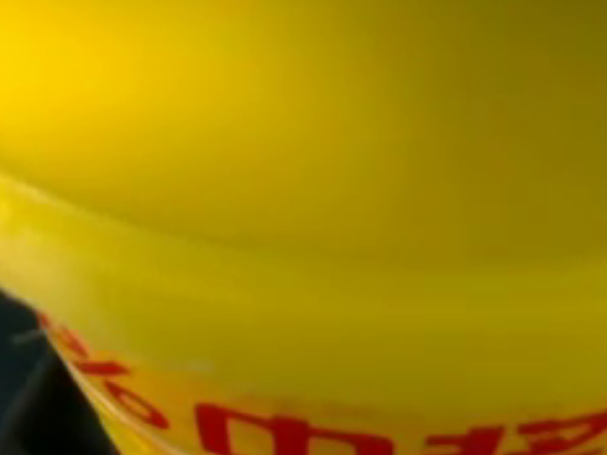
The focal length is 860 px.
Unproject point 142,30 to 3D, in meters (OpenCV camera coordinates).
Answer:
(-0.009, -0.011, 0.048)

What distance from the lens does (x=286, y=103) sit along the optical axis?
0.148ft

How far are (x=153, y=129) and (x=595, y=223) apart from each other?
0.02 m

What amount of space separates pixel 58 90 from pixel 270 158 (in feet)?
0.04

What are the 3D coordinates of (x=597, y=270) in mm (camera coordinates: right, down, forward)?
(14, 2, 40)

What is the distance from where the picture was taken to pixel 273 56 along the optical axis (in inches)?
1.84

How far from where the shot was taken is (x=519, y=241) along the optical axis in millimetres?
41

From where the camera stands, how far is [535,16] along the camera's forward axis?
0.156 ft

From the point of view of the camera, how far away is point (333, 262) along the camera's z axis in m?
0.04

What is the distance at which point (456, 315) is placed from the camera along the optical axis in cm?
4.0

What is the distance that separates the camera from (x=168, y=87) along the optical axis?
0.150 feet

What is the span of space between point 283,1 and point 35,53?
14 mm

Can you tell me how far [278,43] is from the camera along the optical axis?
0.05 m

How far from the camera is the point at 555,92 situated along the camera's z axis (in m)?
0.04

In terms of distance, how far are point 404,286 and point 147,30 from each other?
0.067 ft

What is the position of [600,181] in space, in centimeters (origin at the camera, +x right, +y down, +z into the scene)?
(1.4, -0.2, 4.2)
